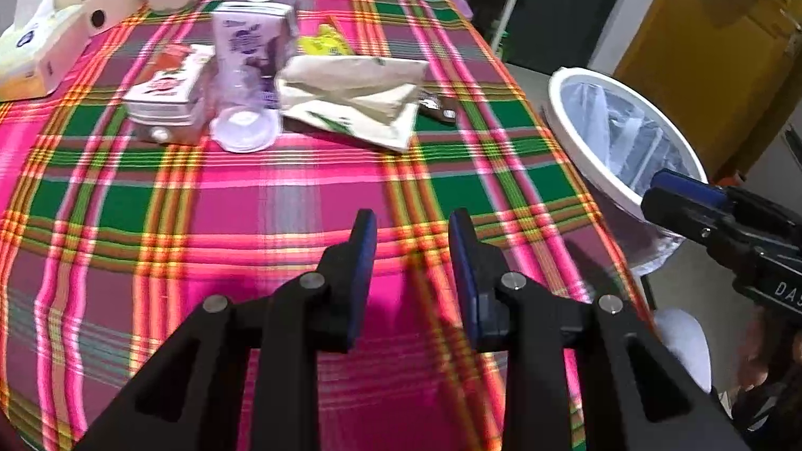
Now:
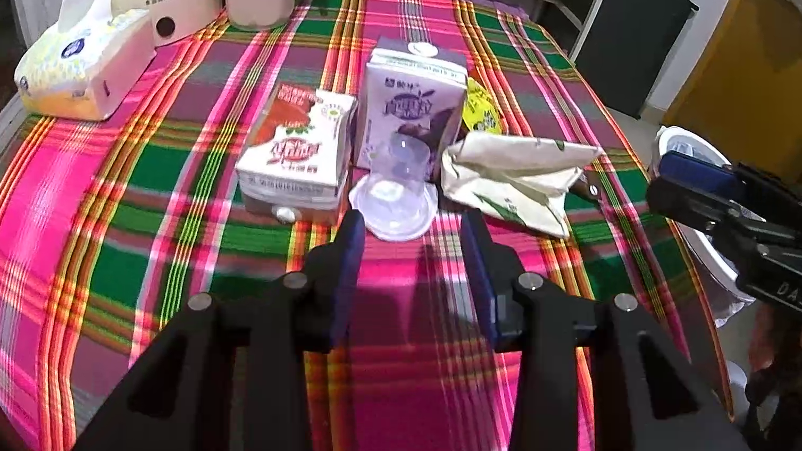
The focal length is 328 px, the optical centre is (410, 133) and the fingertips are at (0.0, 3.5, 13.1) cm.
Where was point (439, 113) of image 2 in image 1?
[268, 43]
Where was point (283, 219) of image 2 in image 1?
[158, 139]
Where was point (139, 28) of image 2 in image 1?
[76, 20]
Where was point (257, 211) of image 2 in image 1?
[145, 139]
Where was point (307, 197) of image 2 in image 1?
[169, 115]
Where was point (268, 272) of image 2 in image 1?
[146, 181]
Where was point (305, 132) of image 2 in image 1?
[177, 73]
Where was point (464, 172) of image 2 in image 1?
[295, 91]
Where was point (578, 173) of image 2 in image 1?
[416, 91]
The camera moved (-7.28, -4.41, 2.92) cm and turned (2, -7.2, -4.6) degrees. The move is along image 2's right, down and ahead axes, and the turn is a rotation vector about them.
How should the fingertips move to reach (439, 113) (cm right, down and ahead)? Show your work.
Match in image 1: (268, 43)
Lens distortion: too large to triangulate
Depth by eye ≈ 16.3 cm
Right of the camera = (x - centre x) × depth / focal length = (439 - 410) × 16.3 / 328 = 1.4 cm
Down from the camera = (y - centre y) × depth / focal length = (113 - 133) × 16.3 / 328 = -1.0 cm
From the fingertips = (right, down, depth) - fingertips = (1.4, -1.0, 16.3) - (0.0, 3.5, 13.1) = (1.4, -4.5, 3.2) cm
Between the fingers? no
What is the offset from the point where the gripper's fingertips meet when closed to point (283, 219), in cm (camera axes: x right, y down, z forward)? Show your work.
Match in image 1: (158, 139)
Lens distortion: too large to triangulate
Depth by eye ≈ 15.0 cm
Right of the camera ≈ -6.3 cm
Down from the camera ≈ 4.3 cm
From the fingertips = (right, down, depth) - fingertips = (-6.3, 4.3, 15.0) - (0.0, 3.5, 13.1) = (-6.3, 0.8, 1.9) cm
Between the fingers? no
